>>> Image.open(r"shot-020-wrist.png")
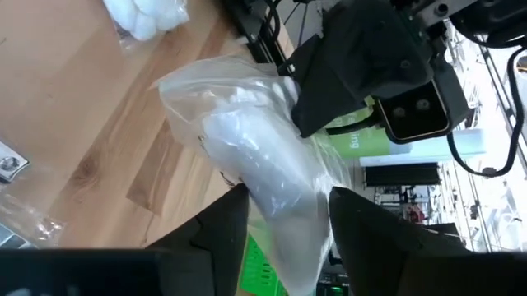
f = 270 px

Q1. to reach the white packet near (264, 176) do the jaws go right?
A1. no

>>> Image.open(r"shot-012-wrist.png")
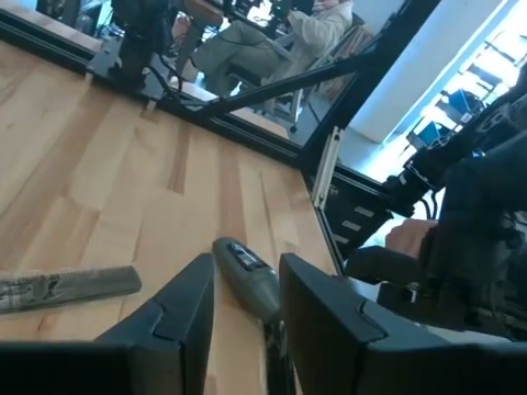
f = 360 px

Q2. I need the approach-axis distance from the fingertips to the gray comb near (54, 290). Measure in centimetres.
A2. approx. 14.6 centimeters

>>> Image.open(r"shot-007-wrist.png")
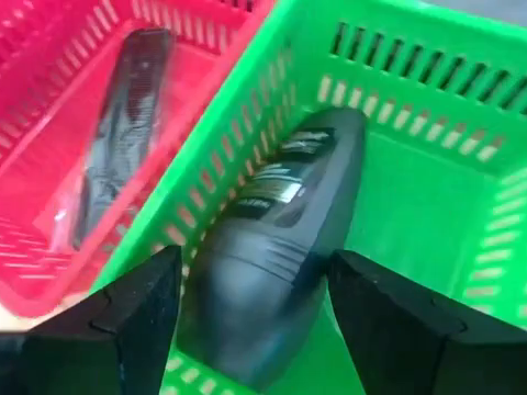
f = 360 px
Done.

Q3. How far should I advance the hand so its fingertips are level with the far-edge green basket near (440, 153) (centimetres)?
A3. approx. 5.2 centimeters

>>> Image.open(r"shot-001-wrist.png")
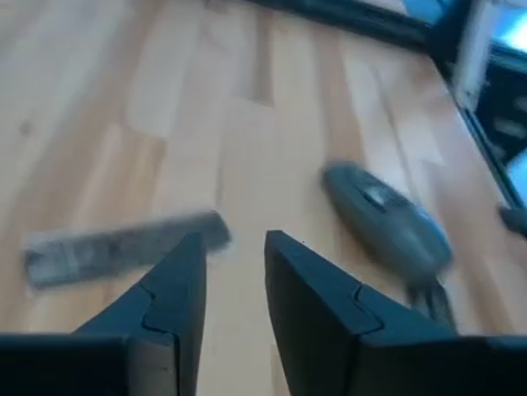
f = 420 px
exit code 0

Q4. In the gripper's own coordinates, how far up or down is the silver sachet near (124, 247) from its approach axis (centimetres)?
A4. down 7.6 centimeters

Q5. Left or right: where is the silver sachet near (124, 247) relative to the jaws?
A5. left

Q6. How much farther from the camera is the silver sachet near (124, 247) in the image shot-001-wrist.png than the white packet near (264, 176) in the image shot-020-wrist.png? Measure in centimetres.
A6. 14.8 centimeters

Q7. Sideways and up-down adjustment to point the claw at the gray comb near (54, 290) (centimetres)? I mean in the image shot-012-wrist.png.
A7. left 14.3 centimeters, down 10.9 centimeters

